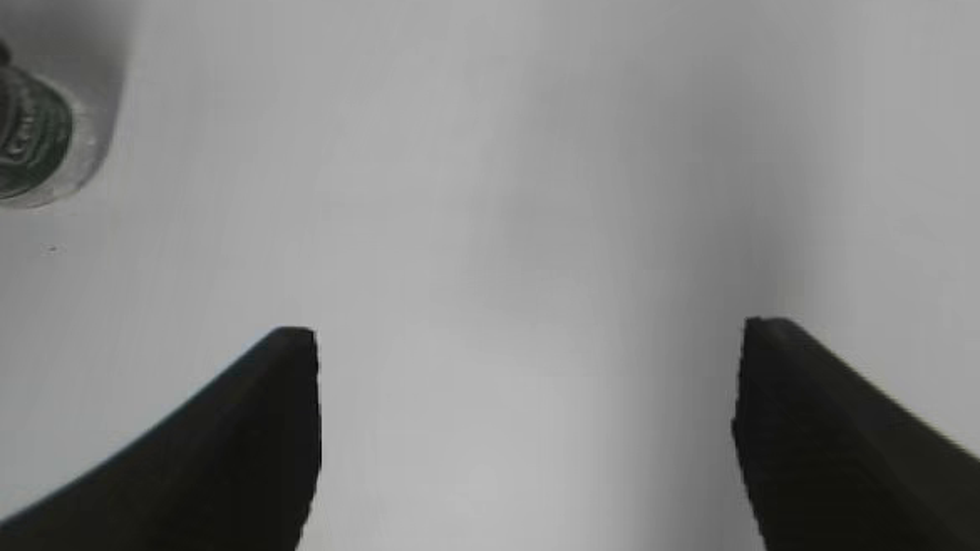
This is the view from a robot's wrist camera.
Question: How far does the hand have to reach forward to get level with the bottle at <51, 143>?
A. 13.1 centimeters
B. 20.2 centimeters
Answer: B. 20.2 centimeters

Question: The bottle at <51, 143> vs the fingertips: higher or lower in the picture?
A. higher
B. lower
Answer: A. higher

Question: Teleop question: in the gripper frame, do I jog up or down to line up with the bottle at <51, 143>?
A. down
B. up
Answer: A. down

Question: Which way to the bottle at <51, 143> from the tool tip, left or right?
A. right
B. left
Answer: B. left

